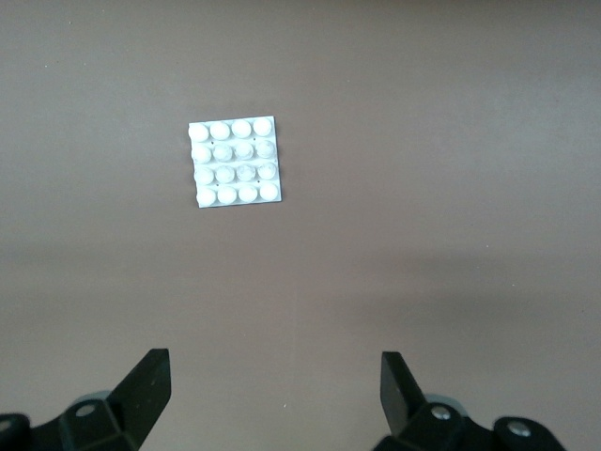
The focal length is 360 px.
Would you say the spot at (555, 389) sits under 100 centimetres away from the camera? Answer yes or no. yes
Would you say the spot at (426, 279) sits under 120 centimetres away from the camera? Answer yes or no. yes
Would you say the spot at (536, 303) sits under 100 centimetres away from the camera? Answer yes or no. yes
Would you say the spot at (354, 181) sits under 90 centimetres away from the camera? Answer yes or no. yes
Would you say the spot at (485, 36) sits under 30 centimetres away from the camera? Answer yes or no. no
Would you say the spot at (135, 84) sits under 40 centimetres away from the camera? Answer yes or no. no
